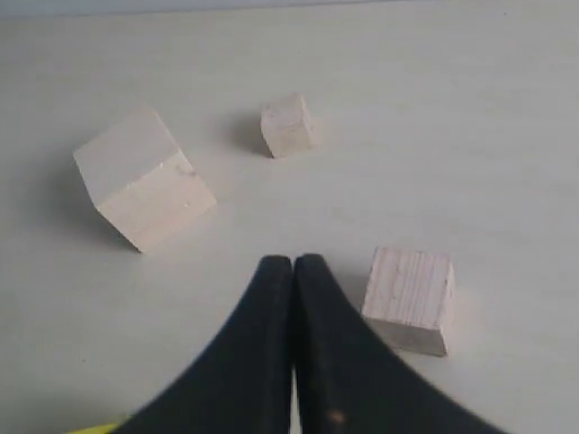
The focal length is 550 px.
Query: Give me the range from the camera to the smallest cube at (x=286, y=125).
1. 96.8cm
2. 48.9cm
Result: 2. 48.9cm
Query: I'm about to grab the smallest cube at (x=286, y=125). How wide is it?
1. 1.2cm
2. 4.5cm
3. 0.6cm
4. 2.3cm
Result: 2. 4.5cm
